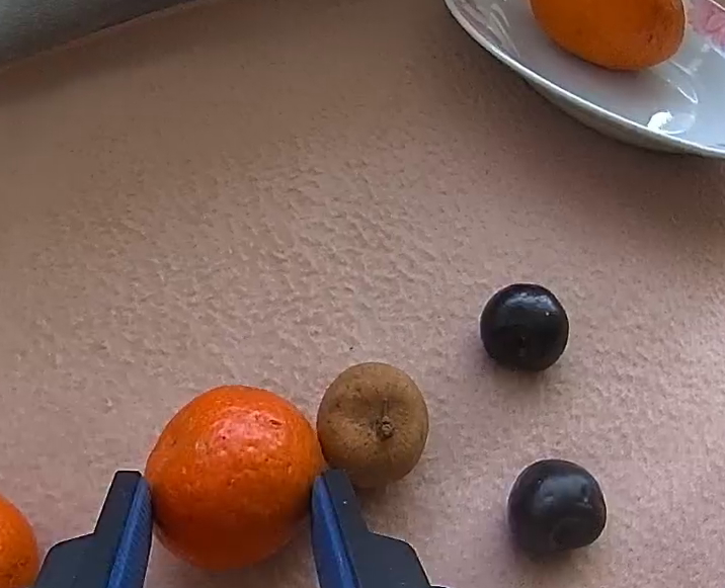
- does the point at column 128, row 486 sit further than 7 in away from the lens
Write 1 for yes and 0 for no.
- 0
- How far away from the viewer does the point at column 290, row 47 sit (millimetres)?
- It's about 254 mm away.
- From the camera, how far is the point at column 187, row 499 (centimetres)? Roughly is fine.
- I'd estimate 11 cm.
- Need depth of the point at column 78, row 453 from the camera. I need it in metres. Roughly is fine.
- About 0.15 m.
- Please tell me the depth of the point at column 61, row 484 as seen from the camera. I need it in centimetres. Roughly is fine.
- Looks like 14 cm.
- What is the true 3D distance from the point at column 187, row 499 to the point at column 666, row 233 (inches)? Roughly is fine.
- 7 in
